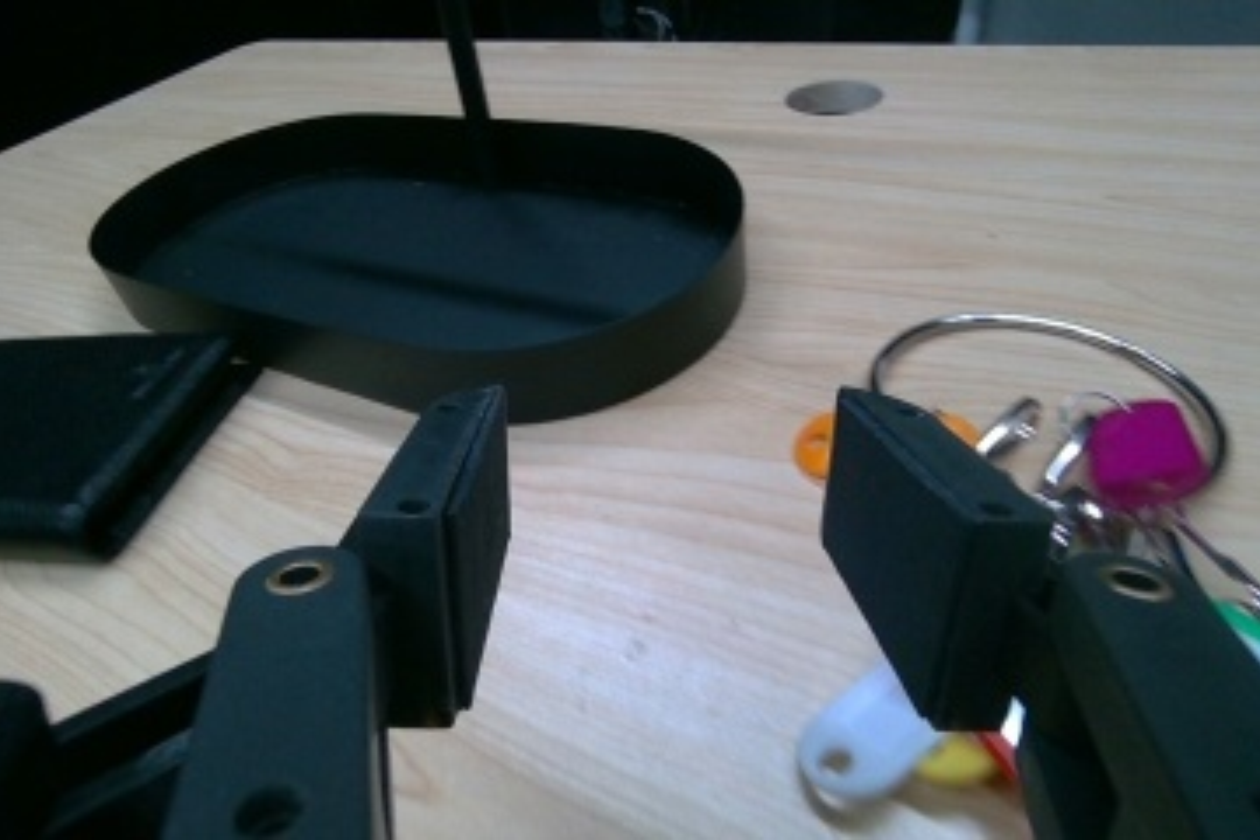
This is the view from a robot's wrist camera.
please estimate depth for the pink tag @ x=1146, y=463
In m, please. 0.175 meters
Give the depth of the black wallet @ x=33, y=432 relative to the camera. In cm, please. 24.6 centimeters
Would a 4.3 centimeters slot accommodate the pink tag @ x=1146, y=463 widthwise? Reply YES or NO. YES
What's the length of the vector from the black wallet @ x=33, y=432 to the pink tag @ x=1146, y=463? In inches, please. 12.6 inches
